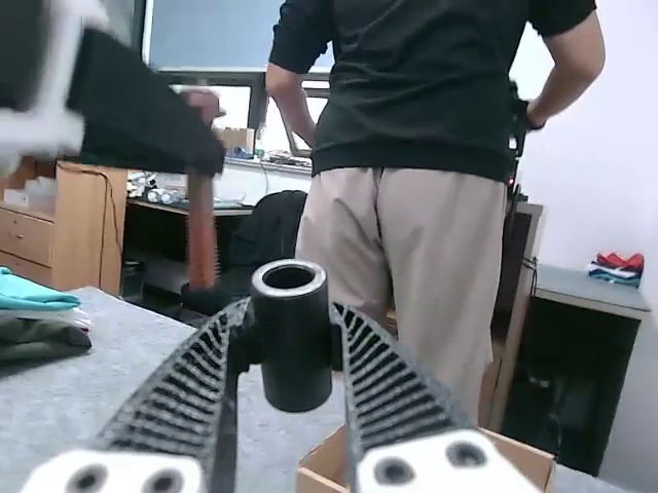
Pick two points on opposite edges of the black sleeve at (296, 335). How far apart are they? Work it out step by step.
Real size ≈ 2.0 cm
Edge pixels: (253, 338), (330, 333)
Apparent size = √((330 - 253)² + (338 - 333)²) = 77 px
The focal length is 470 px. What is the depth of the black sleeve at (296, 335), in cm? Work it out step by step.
Depth = focal length × real size / apparent size = 470 × 2.0 / 77 = 12.2 cm
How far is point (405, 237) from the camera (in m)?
0.725
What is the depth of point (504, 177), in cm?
72.4
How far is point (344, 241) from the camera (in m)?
0.784
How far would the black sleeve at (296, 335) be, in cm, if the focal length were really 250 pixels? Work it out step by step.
Depth = focal length × real size / apparent size = 250 × 2.0 / 77 = 6.5 cm
